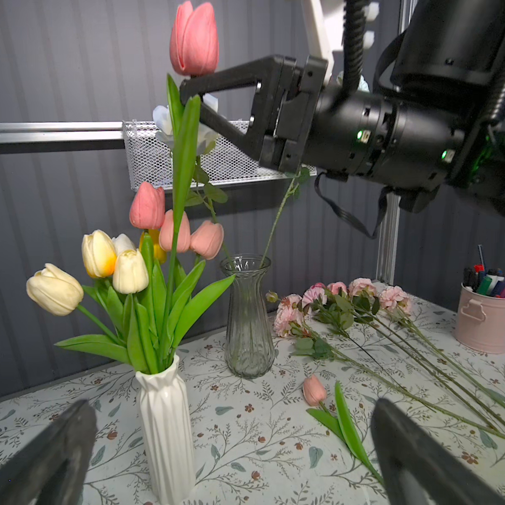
> To retreat from the white vase @ (161, 397), should a gripper at the image's centre head left or right in the picture?
right
> Assuming the white vase @ (161, 397) and the pink tulip @ (195, 37) were identical in real size, which would cover more pixels, the pink tulip @ (195, 37) or the white vase @ (161, 397)?
the pink tulip
> If they were matching objects, which would take up more pixels in this wrist-camera shot, the pink tulip @ (195, 37) or the white vase @ (161, 397)?
the pink tulip
